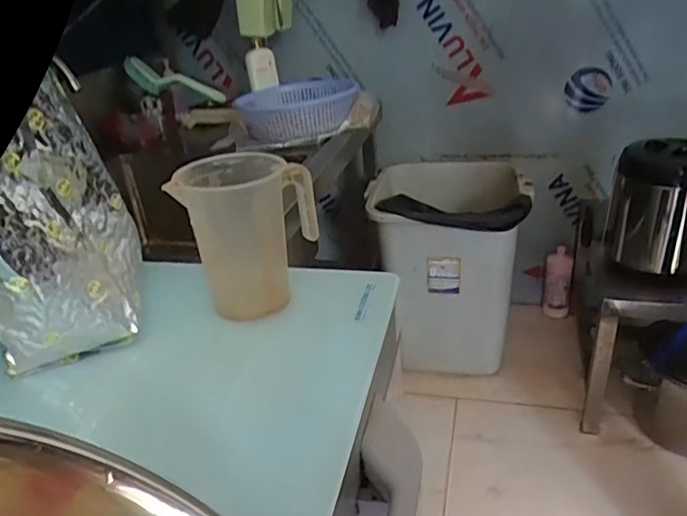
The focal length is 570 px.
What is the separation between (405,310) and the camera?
152.4 centimetres

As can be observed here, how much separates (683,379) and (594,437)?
0.874ft

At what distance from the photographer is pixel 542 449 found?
4.621 ft

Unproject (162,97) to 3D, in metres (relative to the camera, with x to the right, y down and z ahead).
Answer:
(-0.440, -0.390, 1.393)

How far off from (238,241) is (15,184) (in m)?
0.17

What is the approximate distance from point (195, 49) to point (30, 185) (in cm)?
137.7

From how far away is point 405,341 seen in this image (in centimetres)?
156.3

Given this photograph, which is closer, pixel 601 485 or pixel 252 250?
pixel 252 250

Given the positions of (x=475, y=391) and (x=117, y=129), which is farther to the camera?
(x=475, y=391)

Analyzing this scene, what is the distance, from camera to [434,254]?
4.561ft

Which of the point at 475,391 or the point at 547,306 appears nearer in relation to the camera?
the point at 475,391

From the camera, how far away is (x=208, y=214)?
464mm

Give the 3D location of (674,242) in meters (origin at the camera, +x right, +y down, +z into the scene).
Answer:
(0.785, -0.036, 1.354)

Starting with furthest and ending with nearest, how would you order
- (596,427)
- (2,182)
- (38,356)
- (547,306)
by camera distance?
1. (547,306)
2. (596,427)
3. (38,356)
4. (2,182)

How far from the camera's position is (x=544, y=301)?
6.000 ft

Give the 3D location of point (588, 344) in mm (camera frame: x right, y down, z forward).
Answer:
(678, 240, 1583)

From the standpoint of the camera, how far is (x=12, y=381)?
0.46 metres

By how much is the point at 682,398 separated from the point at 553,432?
0.999 ft

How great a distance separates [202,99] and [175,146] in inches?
6.47

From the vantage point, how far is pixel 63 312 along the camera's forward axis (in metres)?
0.44

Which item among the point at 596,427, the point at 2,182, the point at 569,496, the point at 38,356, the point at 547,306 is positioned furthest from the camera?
the point at 547,306

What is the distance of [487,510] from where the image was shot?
48.98 inches

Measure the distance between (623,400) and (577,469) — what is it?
0.674 ft
